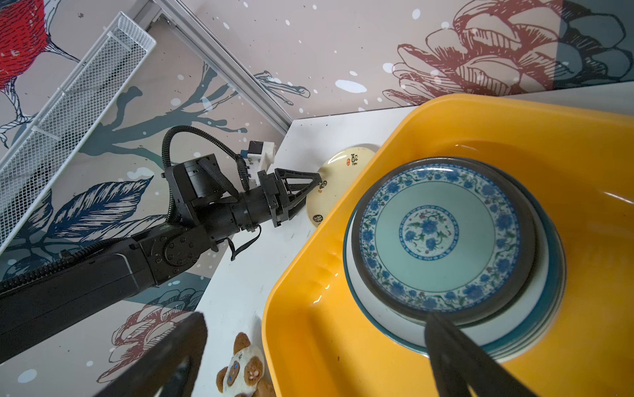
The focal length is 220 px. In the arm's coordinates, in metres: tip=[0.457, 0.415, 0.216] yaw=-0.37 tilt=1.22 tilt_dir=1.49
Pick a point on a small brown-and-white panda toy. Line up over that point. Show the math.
Small brown-and-white panda toy: pixel (238, 378)
Where the gripper would land: (418, 348)
Offset right in the image ≈ -0.260 m
Offset up in the image ≈ -0.016 m
Image right, in the arm's axes = (cos(yaw), sin(yaw)) = (cos(-0.37), sin(-0.37)) = (0.932, -0.362)
Image up, in the arm's axes = (-sin(yaw), cos(yaw)) = (0.362, 0.932)
Move = offset right × image right + offset up × image up = -0.260 × (0.932, -0.362) + (-0.016) × (0.362, 0.932) = (-0.248, 0.079) m
Goal = tip + move = (0.457, 0.415) + (-0.248, 0.079) = (0.209, 0.494) m
Length of the move = √((-0.248)² + 0.079²) = 0.260 m
Lined up already (within 0.02 m)? 0.260 ≥ 0.02, so no
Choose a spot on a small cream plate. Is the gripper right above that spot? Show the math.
Small cream plate: pixel (340, 171)
Where the gripper would land: (418, 348)
Offset right in the image ≈ -0.079 m
Offset up in the image ≈ 0.262 m
Image right, in the arm's axes = (cos(yaw), sin(yaw)) = (cos(-0.37), sin(-0.37)) = (0.932, -0.362)
Image up, in the arm's axes = (-sin(yaw), cos(yaw)) = (0.362, 0.932)
Move = offset right × image right + offset up × image up = -0.079 × (0.932, -0.362) + 0.262 × (0.362, 0.932) = (0.021, 0.273) m
Goal = tip + move = (0.457, 0.415) + (0.021, 0.273) = (0.478, 0.688) m
Length of the move = √(0.021² + 0.273²) = 0.274 m
Lined up (within 0.02 m)? 0.274 ≥ 0.02, so no
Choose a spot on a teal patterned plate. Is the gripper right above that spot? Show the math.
Teal patterned plate: pixel (443, 230)
Where the gripper would land: (418, 348)
Offset right in the image ≈ 0.048 m
Offset up in the image ≈ 0.086 m
Image right, in the arm's axes = (cos(yaw), sin(yaw)) = (cos(-0.37), sin(-0.37)) = (0.932, -0.362)
Image up, in the arm's axes = (-sin(yaw), cos(yaw)) = (0.362, 0.932)
Move = offset right × image right + offset up × image up = 0.048 × (0.932, -0.362) + 0.086 × (0.362, 0.932) = (0.076, 0.063) m
Goal = tip + move = (0.457, 0.415) + (0.076, 0.063) = (0.533, 0.478) m
Length of the move = √(0.076² + 0.063²) = 0.099 m
Lined up (within 0.02 m)? 0.099 ≥ 0.02, so no
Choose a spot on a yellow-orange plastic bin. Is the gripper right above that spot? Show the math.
Yellow-orange plastic bin: pixel (564, 149)
Where the gripper would land: (418, 348)
Offset right in the image ≈ 0.157 m
Offset up in the image ≈ 0.125 m
Image right, in the arm's axes = (cos(yaw), sin(yaw)) = (cos(-0.37), sin(-0.37)) = (0.932, -0.362)
Image up, in the arm's axes = (-sin(yaw), cos(yaw)) = (0.362, 0.932)
Move = offset right × image right + offset up × image up = 0.157 × (0.932, -0.362) + 0.125 × (0.362, 0.932) = (0.192, 0.060) m
Goal = tip + move = (0.457, 0.415) + (0.192, 0.060) = (0.649, 0.475) m
Length of the move = √(0.192² + 0.060²) = 0.201 m
Lined up (within 0.02 m)? 0.201 ≥ 0.02, so no
